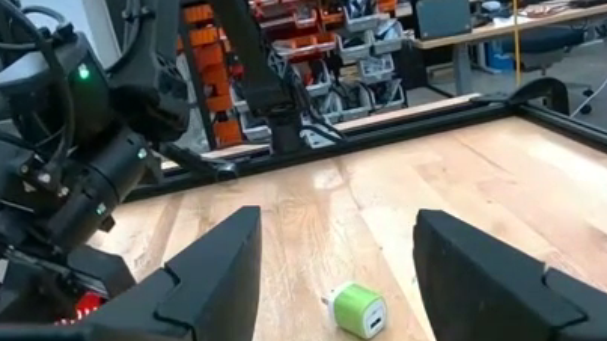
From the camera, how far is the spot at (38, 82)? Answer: approximately 31.7 centimeters
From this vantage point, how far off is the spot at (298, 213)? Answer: approximately 58.0 centimeters
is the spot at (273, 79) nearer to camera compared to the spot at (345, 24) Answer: yes
